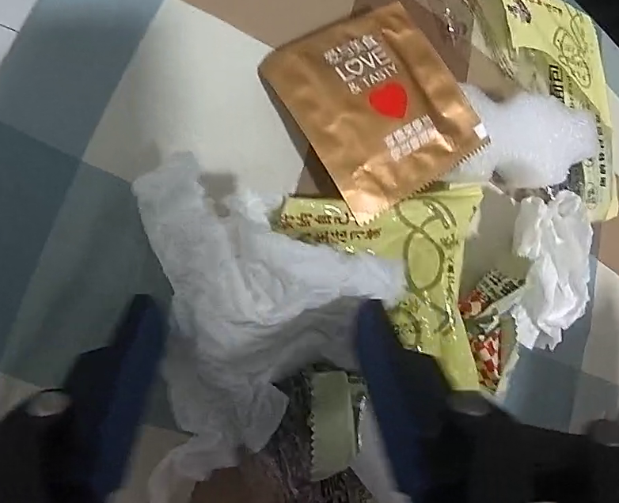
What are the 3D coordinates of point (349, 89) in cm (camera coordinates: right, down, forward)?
(1.3, -5.0, 14.7)

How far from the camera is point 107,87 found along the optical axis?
0.404ft

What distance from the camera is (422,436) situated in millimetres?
75

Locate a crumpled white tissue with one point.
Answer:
[248, 285]

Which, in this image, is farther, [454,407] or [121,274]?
[121,274]

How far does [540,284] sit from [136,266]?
0.13 meters

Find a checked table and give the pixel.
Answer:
(130, 64)

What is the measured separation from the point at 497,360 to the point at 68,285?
0.463 feet

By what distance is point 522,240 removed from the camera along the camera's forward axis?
17.3 centimetres

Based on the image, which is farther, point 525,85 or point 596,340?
point 596,340

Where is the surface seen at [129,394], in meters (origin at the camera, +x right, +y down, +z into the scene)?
(-0.032, 0.027, 0.084)

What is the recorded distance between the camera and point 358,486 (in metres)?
0.15

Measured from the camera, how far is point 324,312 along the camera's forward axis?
112mm

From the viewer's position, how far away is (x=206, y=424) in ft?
0.37

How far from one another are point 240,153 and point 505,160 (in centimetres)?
10.3

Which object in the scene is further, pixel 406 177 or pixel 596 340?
pixel 596 340

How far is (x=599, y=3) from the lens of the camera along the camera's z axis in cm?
40.1

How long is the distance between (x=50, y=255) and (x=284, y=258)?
6.2cm

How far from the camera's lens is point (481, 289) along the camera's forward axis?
17.6 centimetres
